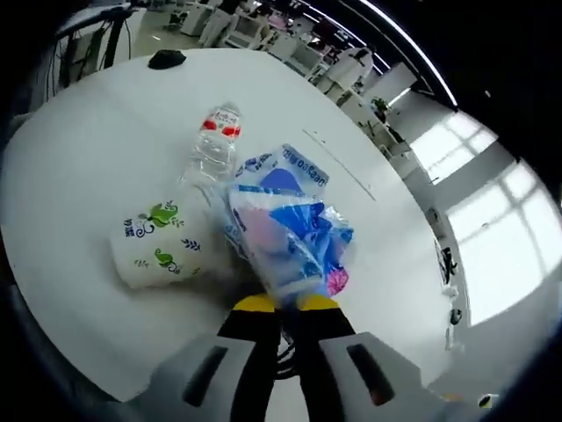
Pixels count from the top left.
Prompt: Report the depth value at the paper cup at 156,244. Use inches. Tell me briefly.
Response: The paper cup at 156,244 sits 3.8 inches from the camera.

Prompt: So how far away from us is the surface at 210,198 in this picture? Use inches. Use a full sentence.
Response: Along the camera's viewing axis, the surface at 210,198 is 5.2 inches out.

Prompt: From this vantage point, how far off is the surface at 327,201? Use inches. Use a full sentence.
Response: The distance between the lens and the surface at 327,201 is 13.5 inches.

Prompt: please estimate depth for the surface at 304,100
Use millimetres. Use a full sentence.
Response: The distance between the lens and the surface at 304,100 is 582 millimetres.

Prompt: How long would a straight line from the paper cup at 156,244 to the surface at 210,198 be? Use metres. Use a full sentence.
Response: Measured point to point, the paper cup at 156,244 and the surface at 210,198 are 0.054 metres apart.

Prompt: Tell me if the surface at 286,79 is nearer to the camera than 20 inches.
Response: no

